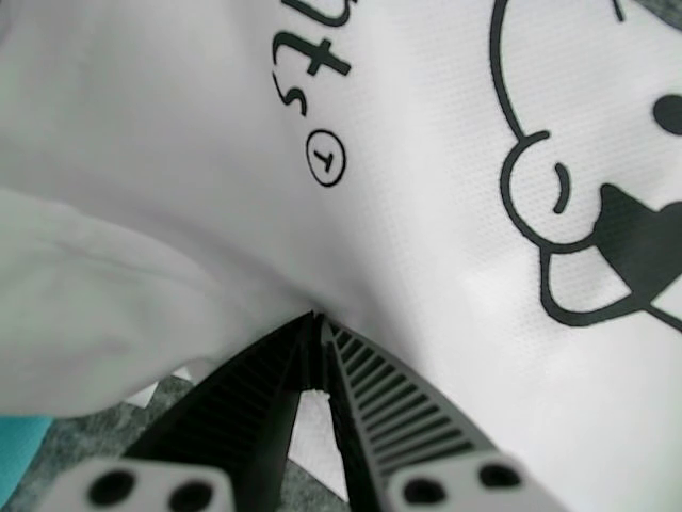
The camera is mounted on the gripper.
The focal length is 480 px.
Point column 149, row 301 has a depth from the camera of 14.2 cm.
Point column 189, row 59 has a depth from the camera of 12.8 cm.
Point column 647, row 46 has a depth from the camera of 11.6 cm.
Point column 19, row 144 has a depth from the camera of 13.0 cm.
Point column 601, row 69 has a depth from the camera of 11.2 cm.
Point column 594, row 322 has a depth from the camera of 12.7 cm.
